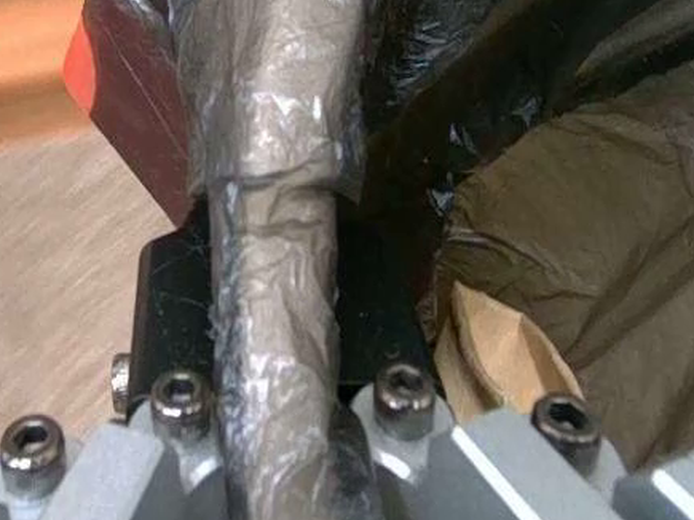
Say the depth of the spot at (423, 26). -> Approx. 6.0 inches.
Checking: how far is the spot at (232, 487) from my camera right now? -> Approx. 4.1 inches.
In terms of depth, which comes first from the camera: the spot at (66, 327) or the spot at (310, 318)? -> The spot at (310, 318).
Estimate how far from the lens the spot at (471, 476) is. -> Approx. 3.7 inches.
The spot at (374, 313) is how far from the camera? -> Approx. 4.8 inches.
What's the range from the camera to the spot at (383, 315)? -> Approx. 4.8 inches.
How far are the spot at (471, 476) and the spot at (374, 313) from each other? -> Approx. 1.3 inches.
